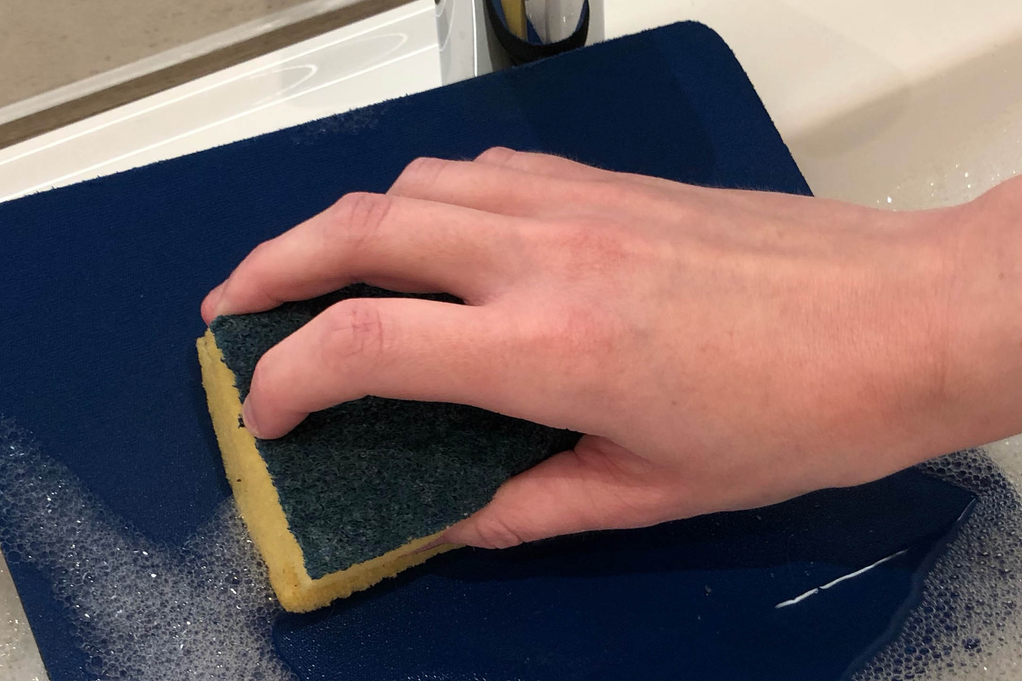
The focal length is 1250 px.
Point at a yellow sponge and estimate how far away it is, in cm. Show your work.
Pixel: (272, 510)
Edge pixels: (196, 345), (352, 590)
Size in the image = √((352 − 196)² + (590 − 345)²) = 290 px
True size ≈ 6.6 cm
Distance from the camera = focal length × true size ÷ size in the image = 1250 × 6.6 ÷ 290 = 28.4 cm
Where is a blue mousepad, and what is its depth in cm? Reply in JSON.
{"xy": [456, 619], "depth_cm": 29.3}
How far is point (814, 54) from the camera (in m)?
0.36
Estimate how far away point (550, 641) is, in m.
0.29
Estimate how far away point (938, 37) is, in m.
0.36
